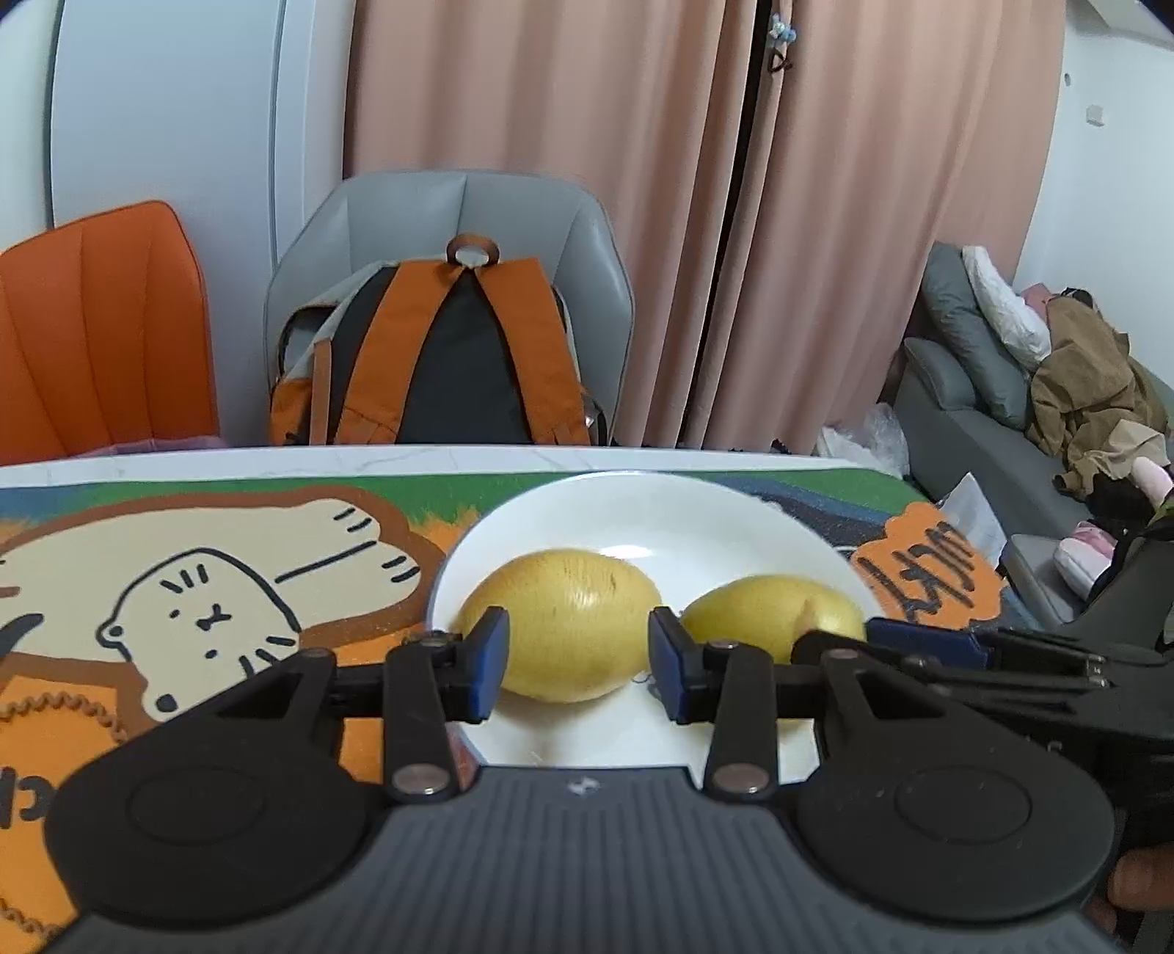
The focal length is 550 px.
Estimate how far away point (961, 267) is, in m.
1.56
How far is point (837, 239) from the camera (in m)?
1.39
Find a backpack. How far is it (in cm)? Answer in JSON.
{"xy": [417, 352], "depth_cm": 54.5}
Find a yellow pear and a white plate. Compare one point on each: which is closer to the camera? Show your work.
Yellow pear: pixel (577, 607), depth ≈ 18.4 cm
White plate: pixel (695, 534), depth ≈ 28.7 cm
Depths: 18.4 < 28.7
Answer: yellow pear
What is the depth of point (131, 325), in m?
0.60
